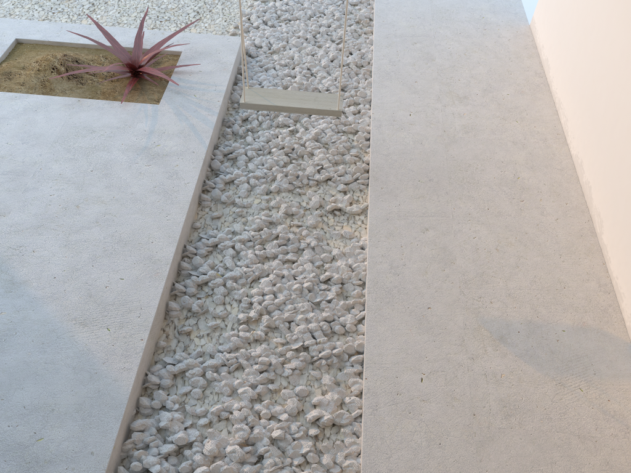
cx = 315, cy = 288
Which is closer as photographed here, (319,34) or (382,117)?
(382,117)

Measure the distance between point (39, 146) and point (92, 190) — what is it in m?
0.45

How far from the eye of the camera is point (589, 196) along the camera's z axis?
2.68 metres

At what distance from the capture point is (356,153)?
2906mm

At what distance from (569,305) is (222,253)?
1.53 meters

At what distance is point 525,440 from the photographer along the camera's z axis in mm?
1938

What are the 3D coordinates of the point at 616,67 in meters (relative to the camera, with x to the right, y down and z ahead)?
(1.39, -1.02, 2.52)

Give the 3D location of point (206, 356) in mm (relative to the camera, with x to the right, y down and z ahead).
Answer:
(-431, 271, 2154)

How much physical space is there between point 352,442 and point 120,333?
0.96m

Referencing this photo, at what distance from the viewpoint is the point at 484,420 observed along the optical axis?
6.48 ft

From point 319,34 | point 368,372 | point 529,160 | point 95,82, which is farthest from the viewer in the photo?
point 319,34

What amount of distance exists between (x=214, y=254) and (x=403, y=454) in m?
1.21

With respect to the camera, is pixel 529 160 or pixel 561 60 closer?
pixel 529 160

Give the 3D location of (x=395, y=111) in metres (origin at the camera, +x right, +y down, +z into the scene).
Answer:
(0.46, -1.00, 3.10)

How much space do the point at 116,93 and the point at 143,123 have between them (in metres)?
0.37

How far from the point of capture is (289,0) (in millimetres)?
3886

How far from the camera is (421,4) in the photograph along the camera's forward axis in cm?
390

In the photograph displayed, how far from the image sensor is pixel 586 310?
230cm

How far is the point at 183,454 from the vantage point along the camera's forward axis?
1912 millimetres

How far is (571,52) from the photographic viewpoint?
3037mm

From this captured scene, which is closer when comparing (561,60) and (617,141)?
(617,141)

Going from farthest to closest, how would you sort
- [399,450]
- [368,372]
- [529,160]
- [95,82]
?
[95,82] → [529,160] → [368,372] → [399,450]

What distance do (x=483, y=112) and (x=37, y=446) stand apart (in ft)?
9.09
